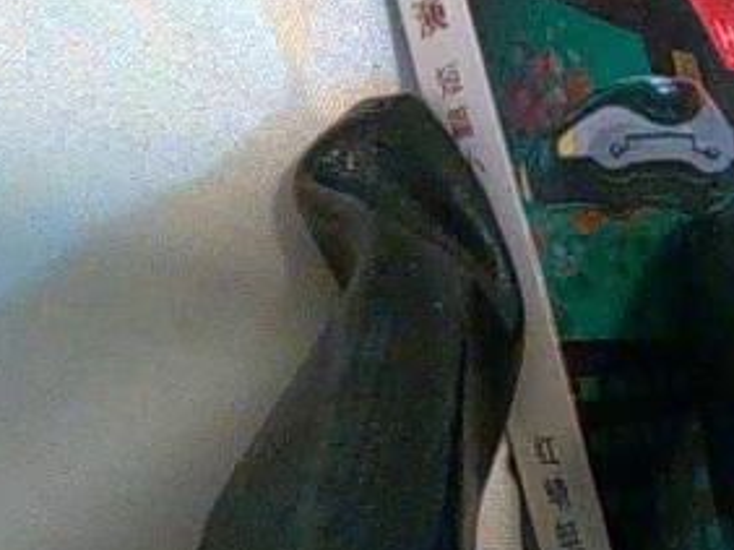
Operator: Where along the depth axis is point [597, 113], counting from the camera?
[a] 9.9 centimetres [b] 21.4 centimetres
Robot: a
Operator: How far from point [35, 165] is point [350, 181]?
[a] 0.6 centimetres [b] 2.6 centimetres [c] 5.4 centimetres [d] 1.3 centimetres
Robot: b
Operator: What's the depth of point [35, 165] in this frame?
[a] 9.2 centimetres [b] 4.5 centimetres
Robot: a
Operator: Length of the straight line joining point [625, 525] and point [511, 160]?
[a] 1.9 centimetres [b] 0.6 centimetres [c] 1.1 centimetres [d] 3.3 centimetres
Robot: d
